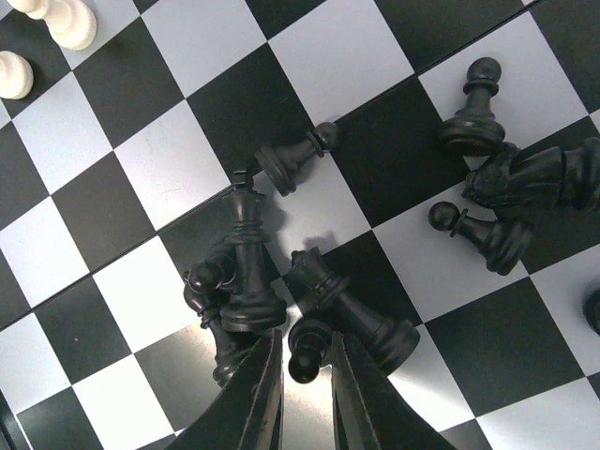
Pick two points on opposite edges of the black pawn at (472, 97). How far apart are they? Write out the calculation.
Actual span ~ 2.4 cm
Edge pixels: (472, 64), (472, 156)
Apparent span = 156 - 64 = 92 px
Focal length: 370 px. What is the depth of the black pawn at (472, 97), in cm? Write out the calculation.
Depth = focal length * actual span / apparent span = 370 * 2.4 / 92 = 9.7 cm
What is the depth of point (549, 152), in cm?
8.8
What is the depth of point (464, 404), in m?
0.106
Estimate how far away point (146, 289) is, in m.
0.126
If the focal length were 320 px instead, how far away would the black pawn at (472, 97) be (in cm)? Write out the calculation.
Depth = focal length * actual span / apparent span = 320 * 2.4 / 92 = 8.3 cm
